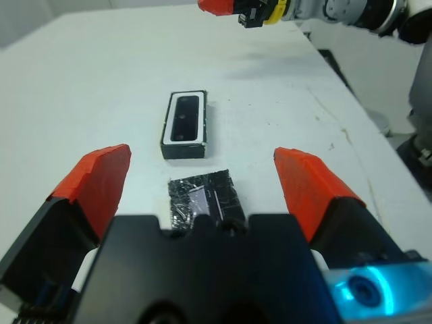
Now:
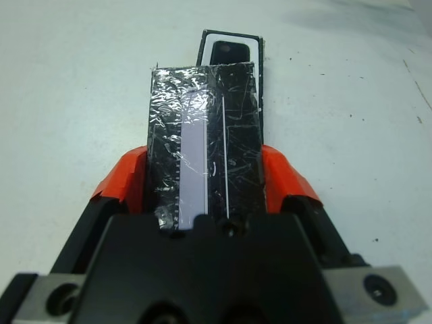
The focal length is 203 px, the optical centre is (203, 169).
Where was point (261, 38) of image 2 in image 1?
[205, 90]
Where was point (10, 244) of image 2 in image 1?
hidden
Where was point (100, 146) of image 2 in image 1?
hidden
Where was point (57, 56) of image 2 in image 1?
[84, 120]
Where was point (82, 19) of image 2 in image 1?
[97, 98]
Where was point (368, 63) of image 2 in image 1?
[280, 93]
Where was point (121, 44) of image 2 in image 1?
[123, 108]
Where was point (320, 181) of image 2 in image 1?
[249, 161]
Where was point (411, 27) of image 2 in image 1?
[315, 64]
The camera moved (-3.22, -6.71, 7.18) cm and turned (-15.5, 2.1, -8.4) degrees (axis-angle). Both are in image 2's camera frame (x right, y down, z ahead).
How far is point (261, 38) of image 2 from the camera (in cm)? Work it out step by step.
Match in image 1: (205, 90)
Lens distortion: small
With the camera's turn undone = (205, 90) rotated by (15.5, -2.1, 8.4) degrees = (215, 18)
Shift in x = 215 - 261 = -46 px
Pixels from centre = 215 - 203 = 12 px
Depth = (focal length * move right - pixels from centre * move ahead) / shift = (203 * (-3.22) - 12 * 7.18) / (-46) = (-653.66 - 86.16) / (-46) = -739.82 / (-46) = 16.1 cm
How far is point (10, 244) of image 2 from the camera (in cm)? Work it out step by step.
Match in image 1: hidden, so can't triangulate
Estimated depth ≈ 11.3 cm
